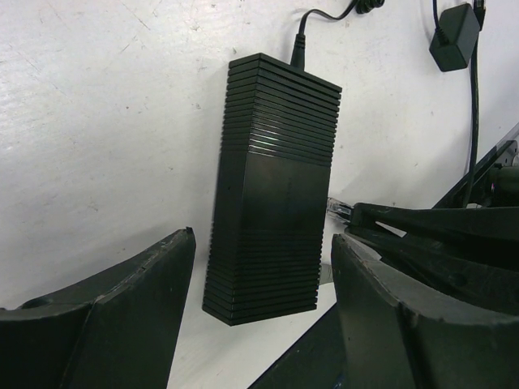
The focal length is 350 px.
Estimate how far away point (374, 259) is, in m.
0.11
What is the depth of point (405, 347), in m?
0.06
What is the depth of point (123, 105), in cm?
16.0
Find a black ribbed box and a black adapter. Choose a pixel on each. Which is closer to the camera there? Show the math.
Black ribbed box: at (280, 101), depth ≈ 18.5 cm
Black adapter: at (457, 32), depth ≈ 31.8 cm
Depths: 18.5 < 31.8
Closer: black ribbed box
